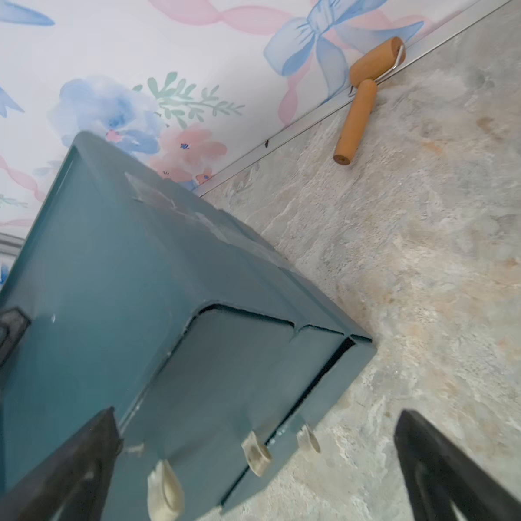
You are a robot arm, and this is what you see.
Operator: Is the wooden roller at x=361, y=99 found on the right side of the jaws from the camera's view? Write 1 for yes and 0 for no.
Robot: 1
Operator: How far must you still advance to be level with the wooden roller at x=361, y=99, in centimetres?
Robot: 31.4
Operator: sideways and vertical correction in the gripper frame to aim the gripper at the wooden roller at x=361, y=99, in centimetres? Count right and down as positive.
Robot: [10.9, -9.3]
